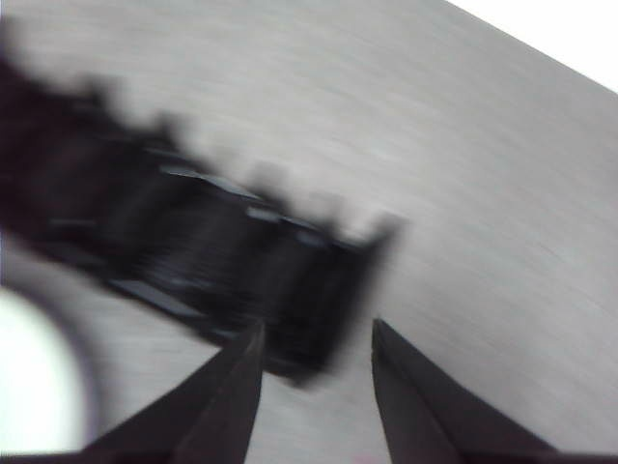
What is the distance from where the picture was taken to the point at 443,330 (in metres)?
0.349

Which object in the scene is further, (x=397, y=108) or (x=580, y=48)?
(x=580, y=48)

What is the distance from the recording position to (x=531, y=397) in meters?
0.341

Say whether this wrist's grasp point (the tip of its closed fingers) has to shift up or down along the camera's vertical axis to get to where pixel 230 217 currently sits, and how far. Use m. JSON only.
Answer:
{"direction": "up", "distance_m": 0.040}

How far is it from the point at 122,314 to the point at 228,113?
0.640 feet

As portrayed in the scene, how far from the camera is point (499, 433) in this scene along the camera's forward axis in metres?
0.069

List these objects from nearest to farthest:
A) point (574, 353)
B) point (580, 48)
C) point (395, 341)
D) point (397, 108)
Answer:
point (395, 341)
point (574, 353)
point (397, 108)
point (580, 48)

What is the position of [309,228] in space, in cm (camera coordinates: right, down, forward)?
(-0.6, -0.2, 33.5)

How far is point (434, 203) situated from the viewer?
0.403m

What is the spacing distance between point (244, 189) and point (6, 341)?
0.190m

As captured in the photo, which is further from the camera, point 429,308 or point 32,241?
point 429,308

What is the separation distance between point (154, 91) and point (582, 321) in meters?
0.426

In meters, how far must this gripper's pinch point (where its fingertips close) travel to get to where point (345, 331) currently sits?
0.213

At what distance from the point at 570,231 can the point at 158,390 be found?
0.390 meters

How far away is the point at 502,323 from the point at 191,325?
0.818 ft

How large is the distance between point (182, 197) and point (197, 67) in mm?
164

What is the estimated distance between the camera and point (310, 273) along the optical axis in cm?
31.2

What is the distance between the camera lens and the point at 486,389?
13.21 inches

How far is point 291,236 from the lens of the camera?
0.324 metres

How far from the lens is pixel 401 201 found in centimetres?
39.5

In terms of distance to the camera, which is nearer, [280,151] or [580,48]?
[280,151]

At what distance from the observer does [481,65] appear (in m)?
0.507

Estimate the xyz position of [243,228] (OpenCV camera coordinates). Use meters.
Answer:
(-0.054, -0.001, 0.322)

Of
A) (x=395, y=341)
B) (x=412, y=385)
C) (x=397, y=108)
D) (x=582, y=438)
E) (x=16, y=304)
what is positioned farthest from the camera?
(x=397, y=108)

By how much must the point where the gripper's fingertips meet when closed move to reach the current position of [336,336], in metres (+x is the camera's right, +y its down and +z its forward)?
(0.013, 0.043, 0.174)

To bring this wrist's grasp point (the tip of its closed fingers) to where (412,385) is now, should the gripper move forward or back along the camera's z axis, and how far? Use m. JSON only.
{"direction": "back", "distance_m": 0.039}

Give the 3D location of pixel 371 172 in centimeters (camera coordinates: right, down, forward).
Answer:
(5.0, -5.4, 40.1)
